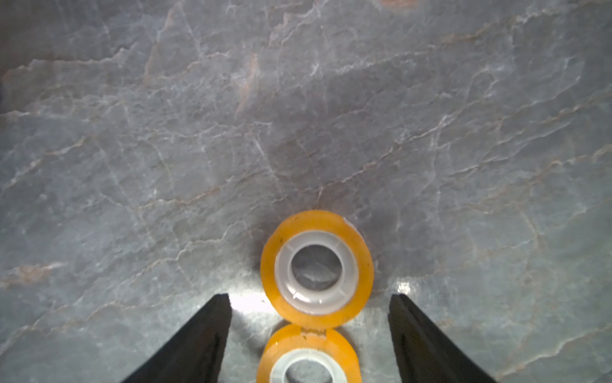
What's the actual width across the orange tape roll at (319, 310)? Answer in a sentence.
A grasp on the orange tape roll at (319, 310) requires a jaw opening of about 2.1 inches.

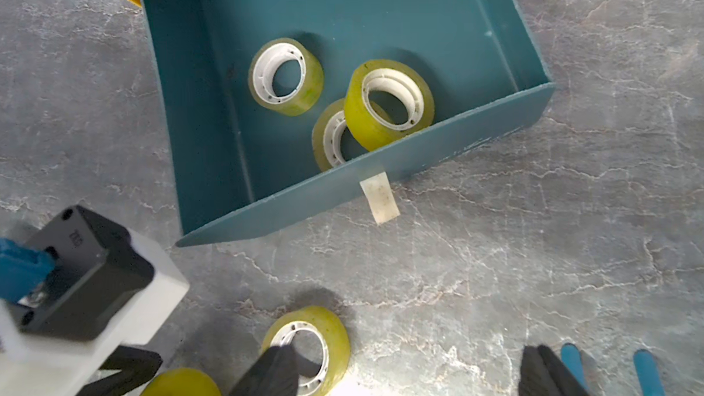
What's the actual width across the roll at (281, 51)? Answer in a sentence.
A grasp on the roll at (281, 51) requires a jaw opening of about 1.8 inches.

